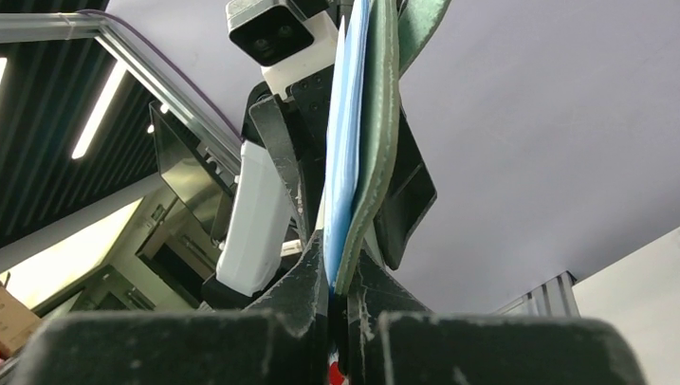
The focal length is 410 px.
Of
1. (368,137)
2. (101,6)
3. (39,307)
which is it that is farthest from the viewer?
(39,307)

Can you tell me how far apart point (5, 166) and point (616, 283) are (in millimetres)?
3522

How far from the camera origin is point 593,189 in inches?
24.28

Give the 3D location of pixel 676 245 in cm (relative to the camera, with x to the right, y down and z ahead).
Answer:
(45.0, 7.0, 53.8)

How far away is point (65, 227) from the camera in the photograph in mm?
3910

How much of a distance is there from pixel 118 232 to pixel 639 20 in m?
5.123

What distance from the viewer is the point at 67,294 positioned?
445.5 centimetres

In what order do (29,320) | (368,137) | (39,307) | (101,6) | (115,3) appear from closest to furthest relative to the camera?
(368,137) → (115,3) → (101,6) → (29,320) → (39,307)

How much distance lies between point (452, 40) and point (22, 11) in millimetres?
2340

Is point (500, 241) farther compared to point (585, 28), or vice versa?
point (500, 241)

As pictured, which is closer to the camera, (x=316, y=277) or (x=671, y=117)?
(x=316, y=277)

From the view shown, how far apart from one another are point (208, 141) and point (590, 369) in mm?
798

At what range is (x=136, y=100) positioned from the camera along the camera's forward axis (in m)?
3.559

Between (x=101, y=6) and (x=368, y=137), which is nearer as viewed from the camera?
(x=368, y=137)

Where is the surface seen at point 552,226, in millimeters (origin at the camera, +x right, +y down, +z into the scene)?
(345, 55, 660)

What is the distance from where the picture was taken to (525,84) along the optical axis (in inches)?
23.15

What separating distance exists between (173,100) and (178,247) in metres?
4.487

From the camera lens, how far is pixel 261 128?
0.262m

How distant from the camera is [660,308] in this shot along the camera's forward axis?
1.597 feet

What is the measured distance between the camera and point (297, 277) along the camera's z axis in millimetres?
98

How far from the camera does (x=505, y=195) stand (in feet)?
2.182

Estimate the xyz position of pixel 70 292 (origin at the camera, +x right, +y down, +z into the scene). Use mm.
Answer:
(-2948, 1095, 4483)

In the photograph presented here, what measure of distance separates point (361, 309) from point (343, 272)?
0.018 m
